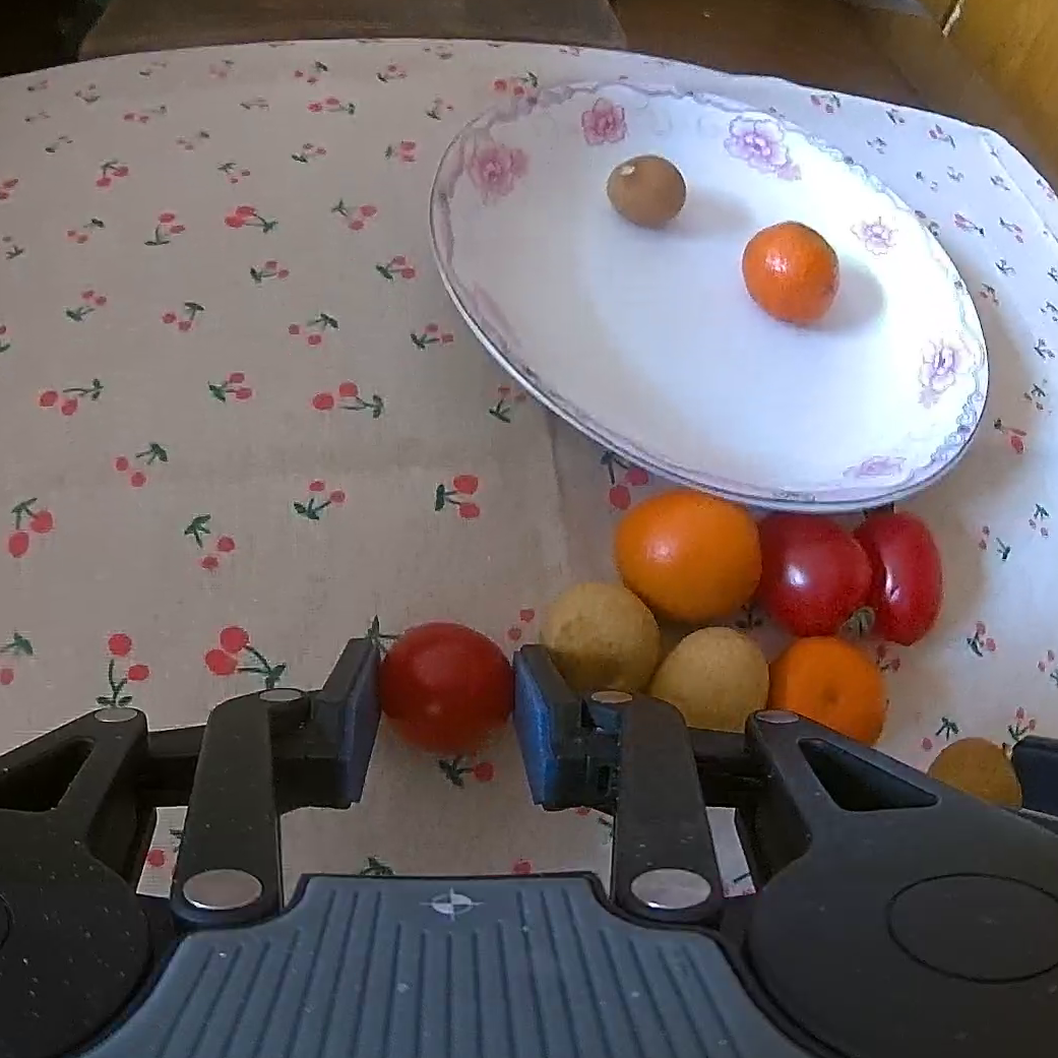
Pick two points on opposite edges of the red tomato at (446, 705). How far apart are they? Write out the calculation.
Real size: about 2.7 cm
Endpoints: (446, 621), (446, 756)
Size in the image = 756 - 621 = 135 px
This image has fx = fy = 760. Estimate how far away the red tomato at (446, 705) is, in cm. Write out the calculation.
Distance from the camera = focal length * real size / size in the image = 760 * 2.7 / 135 = 15.2 cm
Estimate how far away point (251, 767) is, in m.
0.083
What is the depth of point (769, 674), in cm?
16.8
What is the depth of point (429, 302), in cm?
23.0
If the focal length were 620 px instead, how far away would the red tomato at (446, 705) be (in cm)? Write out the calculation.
Distance from the camera = focal length * real size / size in the image = 620 * 2.7 / 135 = 12.4 cm
